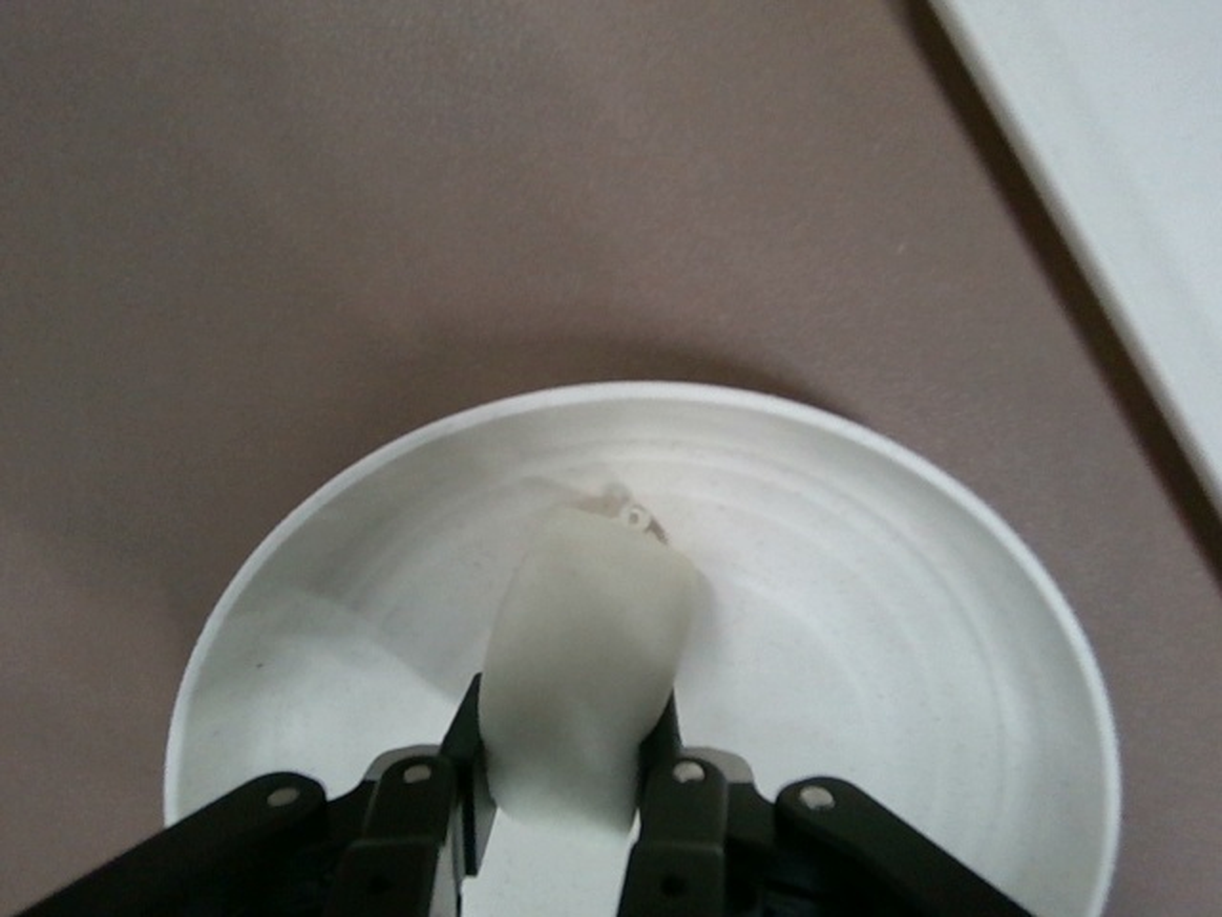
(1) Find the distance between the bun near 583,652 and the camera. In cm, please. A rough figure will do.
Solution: It's about 13 centimetres away.
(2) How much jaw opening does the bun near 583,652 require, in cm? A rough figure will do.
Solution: Something like 3 centimetres.
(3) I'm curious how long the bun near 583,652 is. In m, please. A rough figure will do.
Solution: That's around 0.06 metres.
